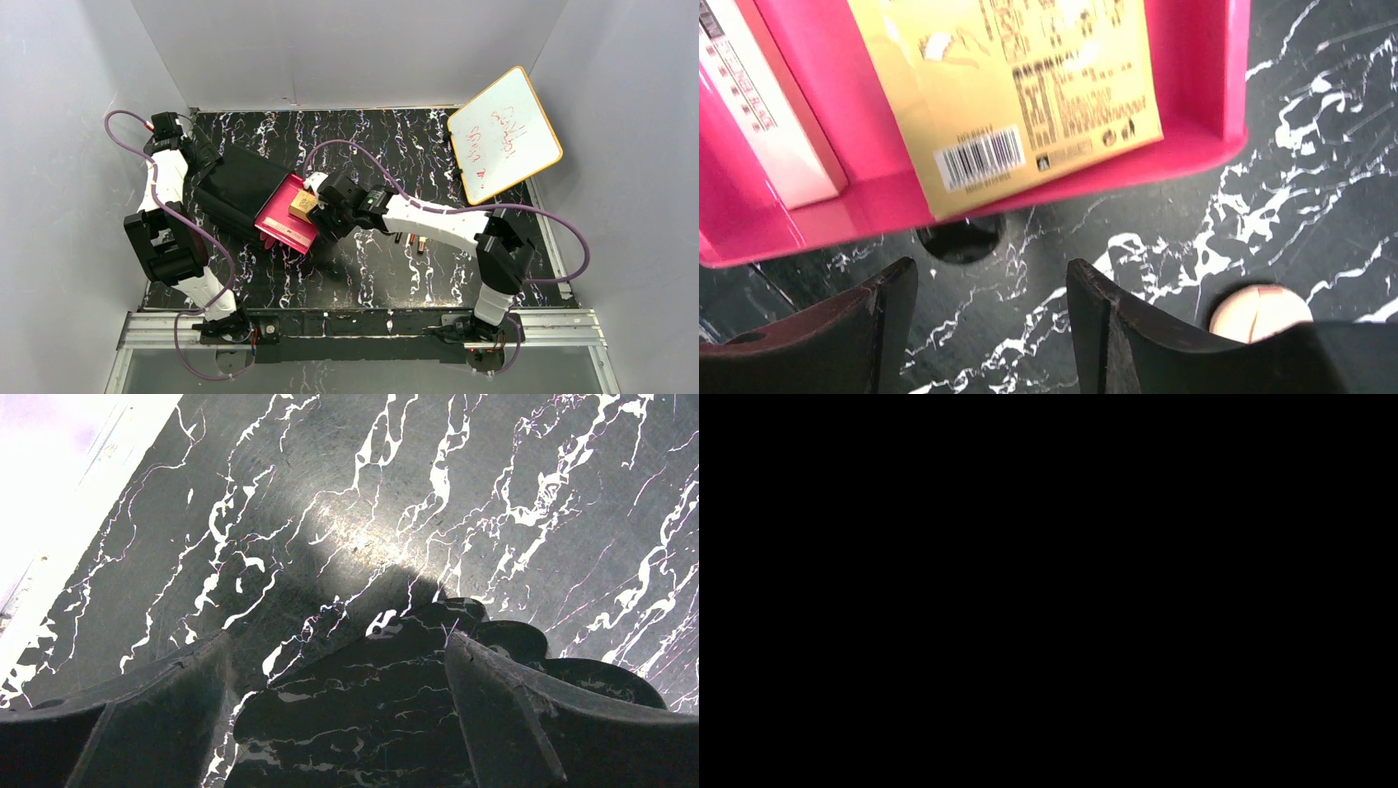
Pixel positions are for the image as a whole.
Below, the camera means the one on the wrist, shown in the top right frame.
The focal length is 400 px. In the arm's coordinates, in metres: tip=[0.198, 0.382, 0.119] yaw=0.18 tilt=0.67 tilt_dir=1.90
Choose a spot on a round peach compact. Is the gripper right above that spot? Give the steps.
Round peach compact: pixel (1261, 312)
Going straight down, the gripper lands at: (1013, 213)
Error right in the picture: about 0.148 m
Error up in the picture: about -0.055 m
Picture right, in the arm's axes = (cos(yaw), sin(yaw)) = (cos(0.18), sin(0.18)) = (0.984, 0.179)
Picture up, in the arm's axes = (-sin(yaw), cos(yaw)) = (-0.179, 0.984)
Move = error right * picture right + error up * picture up = 0.148 * (0.984, 0.179) + (-0.055) * (-0.179, 0.984) = (0.155, -0.028) m
Goal = tip + move = (0.198, 0.382) + (0.155, -0.028) = (0.353, 0.354) m
Distance to move = sqrt(0.155^2 + (-0.028)^2) = 0.158 m
Lined up (within 0.02 m)? 0.158 >= 0.02, so no
